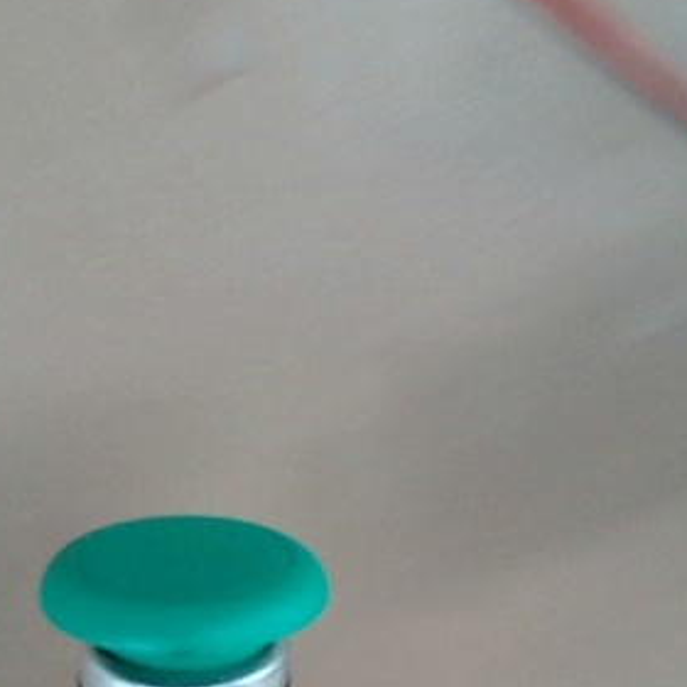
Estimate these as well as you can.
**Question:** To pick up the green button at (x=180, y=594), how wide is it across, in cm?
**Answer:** 3.9

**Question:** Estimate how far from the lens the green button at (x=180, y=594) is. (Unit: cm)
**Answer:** 12.6

